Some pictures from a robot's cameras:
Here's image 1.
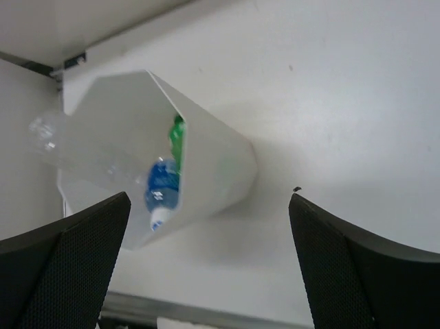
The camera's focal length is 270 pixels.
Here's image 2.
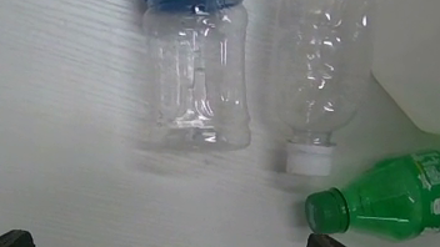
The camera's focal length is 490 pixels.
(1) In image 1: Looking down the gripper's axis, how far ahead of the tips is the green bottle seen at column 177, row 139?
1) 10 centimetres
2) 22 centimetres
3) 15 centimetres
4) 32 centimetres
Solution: 2
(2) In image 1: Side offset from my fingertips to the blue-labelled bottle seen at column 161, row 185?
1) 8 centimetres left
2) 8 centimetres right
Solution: 1
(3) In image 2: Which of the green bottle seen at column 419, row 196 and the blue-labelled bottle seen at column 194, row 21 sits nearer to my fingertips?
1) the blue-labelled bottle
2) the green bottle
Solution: 1
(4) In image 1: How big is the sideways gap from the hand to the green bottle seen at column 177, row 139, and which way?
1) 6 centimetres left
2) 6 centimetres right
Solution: 1
